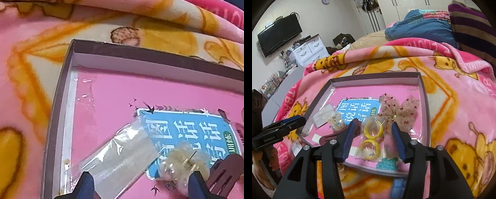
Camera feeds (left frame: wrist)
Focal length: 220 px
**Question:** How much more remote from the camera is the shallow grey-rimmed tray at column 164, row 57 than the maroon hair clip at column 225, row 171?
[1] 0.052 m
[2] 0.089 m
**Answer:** [2]

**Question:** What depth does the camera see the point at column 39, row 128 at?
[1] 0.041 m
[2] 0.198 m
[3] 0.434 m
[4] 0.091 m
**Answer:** [2]

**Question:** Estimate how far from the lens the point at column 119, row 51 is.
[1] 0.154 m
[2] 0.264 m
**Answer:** [2]

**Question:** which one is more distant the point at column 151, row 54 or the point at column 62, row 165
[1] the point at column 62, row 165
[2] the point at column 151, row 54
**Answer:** [2]

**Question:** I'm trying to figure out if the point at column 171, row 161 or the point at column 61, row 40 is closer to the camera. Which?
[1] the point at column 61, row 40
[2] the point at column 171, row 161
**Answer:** [2]

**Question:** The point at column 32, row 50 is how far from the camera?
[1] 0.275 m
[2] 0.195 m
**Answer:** [1]

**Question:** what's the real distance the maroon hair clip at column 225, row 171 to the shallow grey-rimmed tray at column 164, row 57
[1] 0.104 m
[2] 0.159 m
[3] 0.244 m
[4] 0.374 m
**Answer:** [2]

